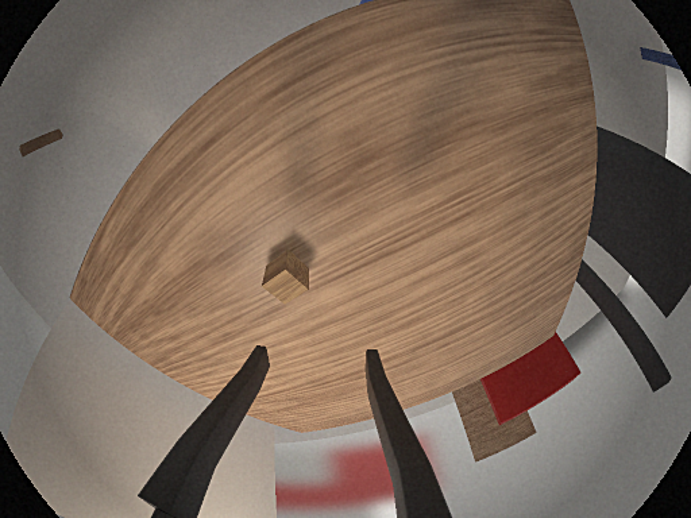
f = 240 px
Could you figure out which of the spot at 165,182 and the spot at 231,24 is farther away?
the spot at 231,24
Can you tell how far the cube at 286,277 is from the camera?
roughly 0.188 m
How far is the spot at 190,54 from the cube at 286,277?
roughly 1.100 m
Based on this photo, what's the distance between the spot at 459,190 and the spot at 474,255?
roughly 0.083 m
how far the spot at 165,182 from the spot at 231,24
roughly 0.984 m
